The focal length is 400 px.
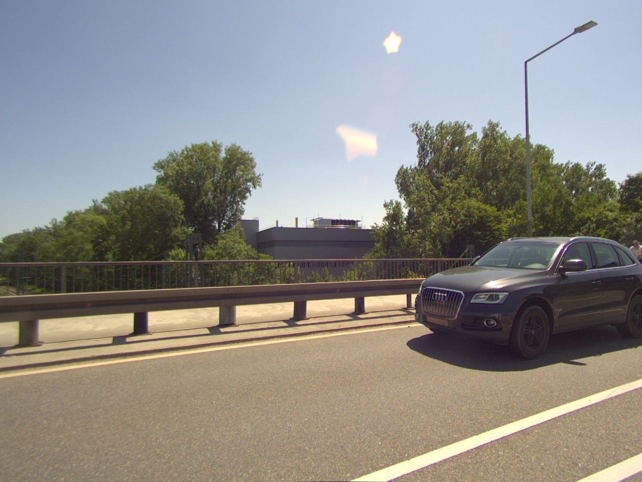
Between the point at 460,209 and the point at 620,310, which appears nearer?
the point at 620,310

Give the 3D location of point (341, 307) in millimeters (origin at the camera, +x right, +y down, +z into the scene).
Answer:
(432, 1327, 8140)

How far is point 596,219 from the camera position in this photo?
37.4 meters

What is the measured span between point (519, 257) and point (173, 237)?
7976 centimetres

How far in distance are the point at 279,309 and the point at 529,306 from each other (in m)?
4.79

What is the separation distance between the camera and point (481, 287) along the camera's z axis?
545 cm

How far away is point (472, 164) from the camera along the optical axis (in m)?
61.6

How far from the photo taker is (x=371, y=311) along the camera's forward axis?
7.93m

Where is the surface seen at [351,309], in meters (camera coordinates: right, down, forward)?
(0.63, 1.33, 7.96)

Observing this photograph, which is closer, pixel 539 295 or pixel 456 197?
pixel 539 295

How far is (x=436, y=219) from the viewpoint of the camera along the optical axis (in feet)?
143

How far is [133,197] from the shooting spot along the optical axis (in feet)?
263

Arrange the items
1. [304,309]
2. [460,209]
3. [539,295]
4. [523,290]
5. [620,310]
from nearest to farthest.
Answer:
[523,290] < [539,295] < [620,310] < [304,309] < [460,209]

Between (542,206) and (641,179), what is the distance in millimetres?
11554

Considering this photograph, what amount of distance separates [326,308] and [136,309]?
350 centimetres

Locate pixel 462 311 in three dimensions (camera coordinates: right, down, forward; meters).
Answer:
(2.04, 0.98, 5.57)

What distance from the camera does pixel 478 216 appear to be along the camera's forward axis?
52.0m

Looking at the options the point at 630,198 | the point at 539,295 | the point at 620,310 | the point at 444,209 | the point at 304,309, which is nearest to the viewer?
the point at 539,295

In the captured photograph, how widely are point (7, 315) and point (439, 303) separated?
5760 millimetres

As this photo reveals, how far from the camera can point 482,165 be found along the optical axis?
206ft

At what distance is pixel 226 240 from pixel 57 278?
50.6m

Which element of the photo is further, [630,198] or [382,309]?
[630,198]

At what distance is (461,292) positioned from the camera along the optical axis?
5.73 m
